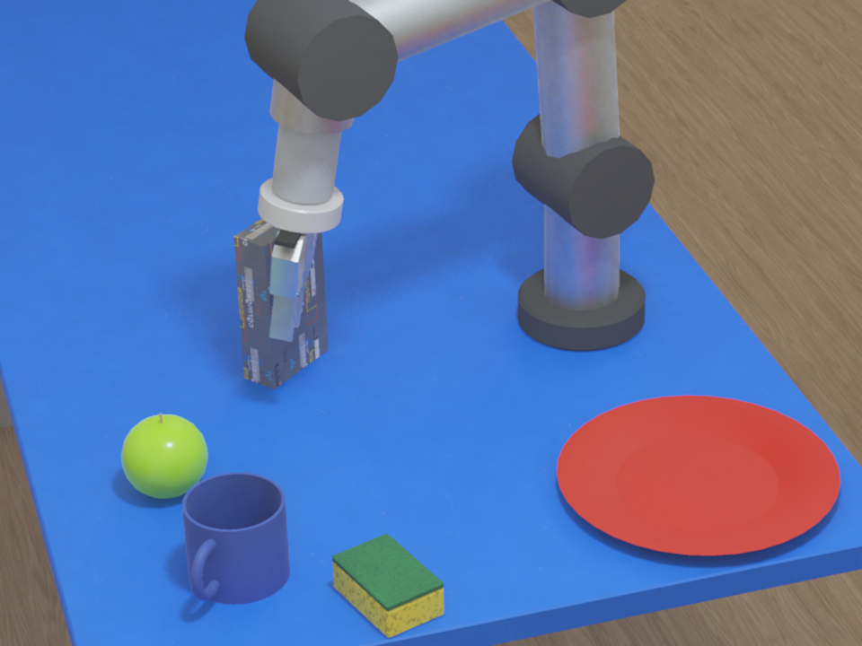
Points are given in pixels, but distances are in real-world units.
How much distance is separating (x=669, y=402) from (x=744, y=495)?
158 millimetres

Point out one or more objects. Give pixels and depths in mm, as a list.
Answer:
- sponge (388,585): 2098 mm

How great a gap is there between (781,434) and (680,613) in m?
1.072

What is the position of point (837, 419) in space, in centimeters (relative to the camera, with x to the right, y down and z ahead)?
(63.6, 15.1, 376.7)

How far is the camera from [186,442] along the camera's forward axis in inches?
88.45

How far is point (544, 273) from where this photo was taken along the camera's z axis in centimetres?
251.0

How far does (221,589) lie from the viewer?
6.992 feet

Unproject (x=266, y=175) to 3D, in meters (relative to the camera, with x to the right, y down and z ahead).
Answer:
(-0.195, -0.175, 2.848)

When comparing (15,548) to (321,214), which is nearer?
(321,214)

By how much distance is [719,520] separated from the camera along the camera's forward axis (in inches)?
87.48

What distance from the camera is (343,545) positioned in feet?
7.248

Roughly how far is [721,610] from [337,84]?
4.677 feet

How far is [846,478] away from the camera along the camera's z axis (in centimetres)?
228.2

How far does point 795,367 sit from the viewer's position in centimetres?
390.1

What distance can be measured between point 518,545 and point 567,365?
0.314 meters

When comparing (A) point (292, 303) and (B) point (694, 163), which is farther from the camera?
(B) point (694, 163)

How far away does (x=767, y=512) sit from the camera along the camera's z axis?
2.229 m

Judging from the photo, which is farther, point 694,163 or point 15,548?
point 694,163
